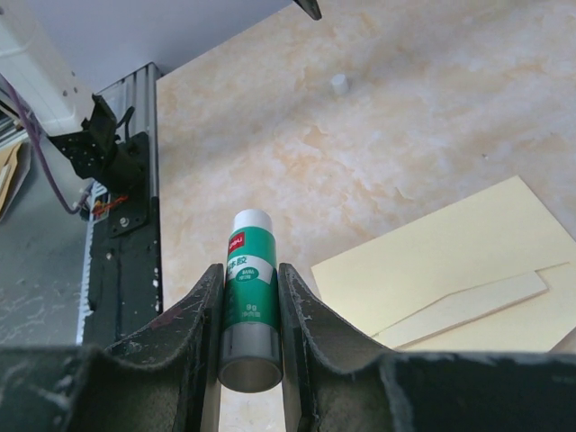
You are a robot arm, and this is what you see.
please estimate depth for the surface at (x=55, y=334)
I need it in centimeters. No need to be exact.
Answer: 50 centimeters
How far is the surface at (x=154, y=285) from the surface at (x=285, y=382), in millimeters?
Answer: 404 millimeters
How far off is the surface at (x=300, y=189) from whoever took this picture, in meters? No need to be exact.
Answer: 0.48 meters
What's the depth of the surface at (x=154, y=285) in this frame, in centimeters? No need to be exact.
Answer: 49 centimeters
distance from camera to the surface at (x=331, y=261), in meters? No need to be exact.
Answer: 0.41 meters
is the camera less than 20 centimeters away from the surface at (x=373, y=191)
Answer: no
